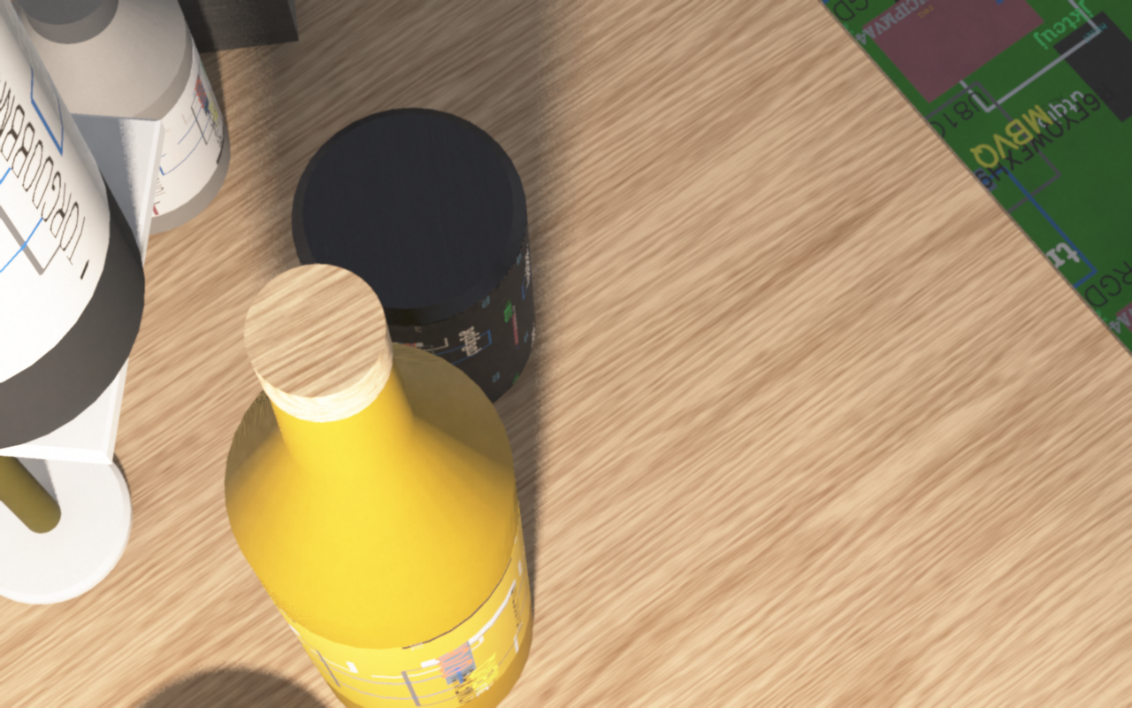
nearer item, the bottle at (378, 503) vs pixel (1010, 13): The bottle at (378, 503).
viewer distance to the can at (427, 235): 66.6 cm.
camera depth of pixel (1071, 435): 75.7 cm.
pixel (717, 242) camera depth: 78.2 cm.
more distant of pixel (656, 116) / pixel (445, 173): Pixel (656, 116).
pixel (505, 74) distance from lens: 80.6 cm.
